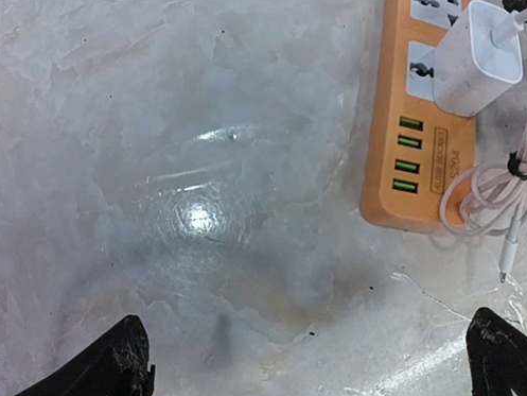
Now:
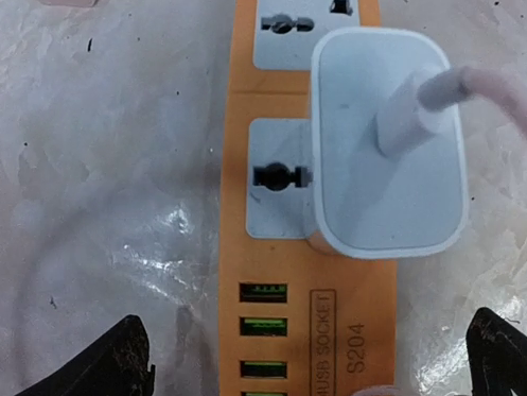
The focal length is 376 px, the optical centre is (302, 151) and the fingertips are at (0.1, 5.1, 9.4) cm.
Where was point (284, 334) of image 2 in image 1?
[420, 148]
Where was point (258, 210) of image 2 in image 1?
[412, 82]
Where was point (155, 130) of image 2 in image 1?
[328, 43]
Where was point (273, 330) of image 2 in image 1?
[413, 146]
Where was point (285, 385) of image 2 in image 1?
[418, 178]
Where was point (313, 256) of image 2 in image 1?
[437, 110]
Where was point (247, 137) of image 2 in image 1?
[407, 48]
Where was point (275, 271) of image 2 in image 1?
[418, 113]
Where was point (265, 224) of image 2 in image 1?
[415, 90]
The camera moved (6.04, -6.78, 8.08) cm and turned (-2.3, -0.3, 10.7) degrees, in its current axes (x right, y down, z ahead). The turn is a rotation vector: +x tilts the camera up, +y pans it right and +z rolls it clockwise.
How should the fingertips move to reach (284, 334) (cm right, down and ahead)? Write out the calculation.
Same point in image 1: (420, 148)
Lens distortion: too large to triangulate
Depth by eye ≈ 9.2 cm
Right of the camera ≈ -0.5 cm
Down from the camera ≈ 4.9 cm
From the fingertips = (right, down, depth) - fingertips = (-0.5, 4.9, 9.2) - (0.1, 5.1, 9.4) = (-0.6, -0.2, -0.2) cm
Would closing now pinch that exact spot? yes
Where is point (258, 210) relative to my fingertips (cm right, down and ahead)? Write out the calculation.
Same point in image 1: (412, 82)
Lens distortion: small
Without the rotation = (412, 82) rotated by (2.3, 0.3, -10.7) degrees = (399, 47)
Parallax in y = 47 - 210 = -163 px
Pixels from centre = 47 - 151 = -104 px
Depth = (focal length × move down - pixels from centre × move ahead) / parallax = (376 × (-6.78) - (-104) × 8.08) / (-163) = (-2549.28 - (-840.32)) / (-163) = -1708.96 / (-163) = 10.5 cm
Right of the camera = (x - centre x) × depth / focal length = (258 - 302) × 10.5 / 376 = -1.2 cm
Down from the camera = (y - centre y) × depth / focal length = (210 - 151) × 10.5 / 376 = 1.6 cm
From the fingertips = (right, down, depth) - fingertips = (-1.2, 1.6, 10.5) - (0.1, 5.1, 9.4) = (-1.3, -3.5, 1.1) cm
Would closing now pinch that exact spot? no
